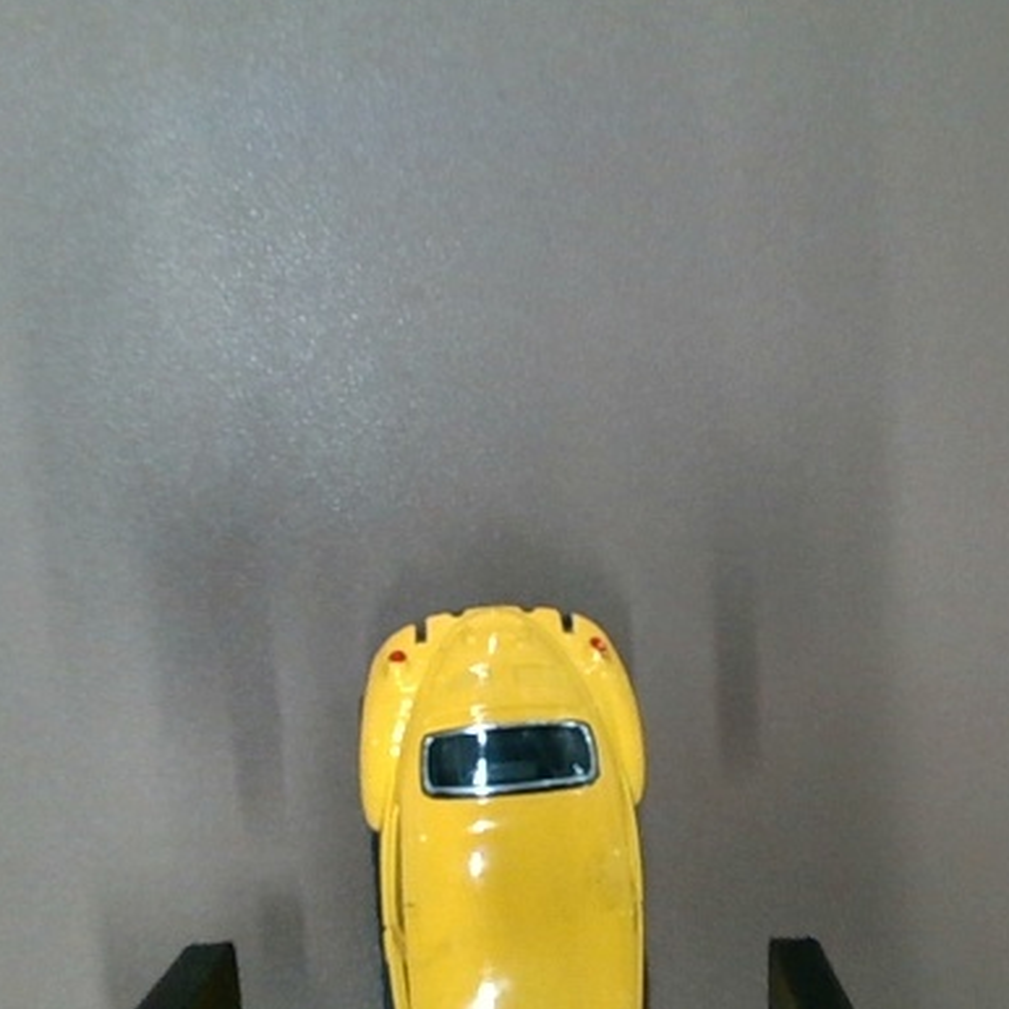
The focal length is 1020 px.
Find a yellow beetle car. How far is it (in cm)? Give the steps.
Position in the image: (500, 754)
Opposite edges: (380, 918), (642, 905)
Span in the image = sqrt((642 - 380)^2 + (918 - 905)^2) = 262 px
Real span ≈ 4.3 cm
Distance = focal length * real span / span in the image = 1020 * 4.3 / 262 = 16.7 cm
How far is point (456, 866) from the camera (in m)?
0.16
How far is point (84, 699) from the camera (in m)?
0.18
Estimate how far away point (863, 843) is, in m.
0.20
